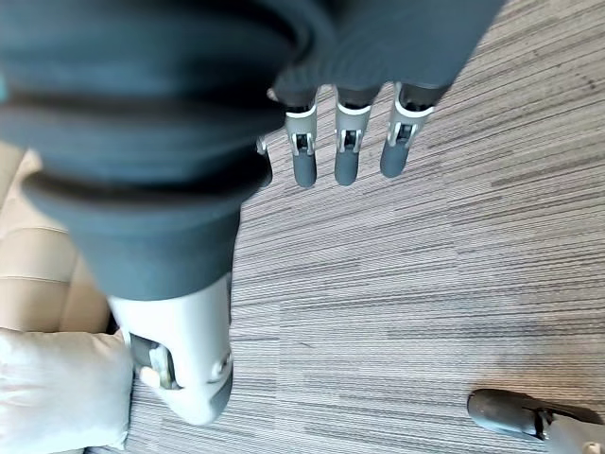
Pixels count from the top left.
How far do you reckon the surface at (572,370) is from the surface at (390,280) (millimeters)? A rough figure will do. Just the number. 326
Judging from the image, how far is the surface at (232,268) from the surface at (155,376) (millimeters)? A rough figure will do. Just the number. 42
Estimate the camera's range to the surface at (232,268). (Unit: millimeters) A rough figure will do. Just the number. 75
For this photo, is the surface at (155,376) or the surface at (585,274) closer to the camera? surface at (155,376)
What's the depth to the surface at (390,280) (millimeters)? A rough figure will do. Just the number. 674
